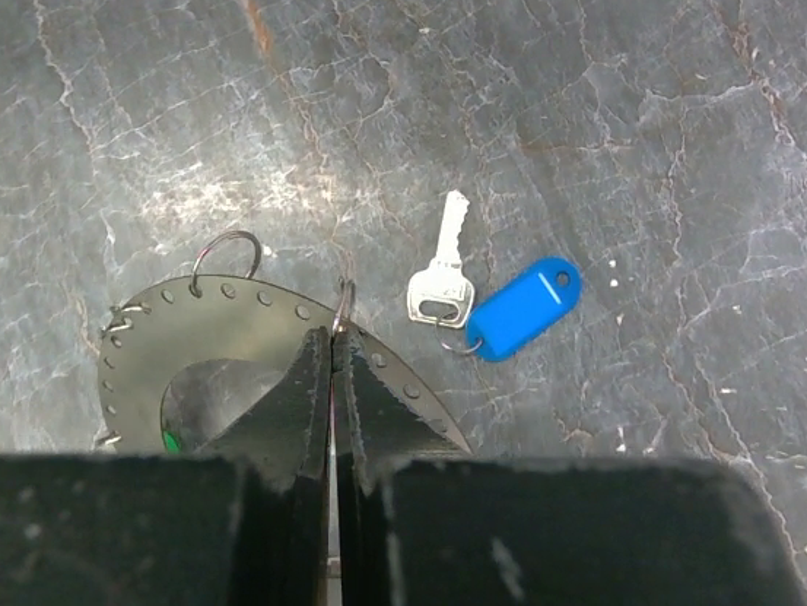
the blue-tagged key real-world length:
4.8 cm.
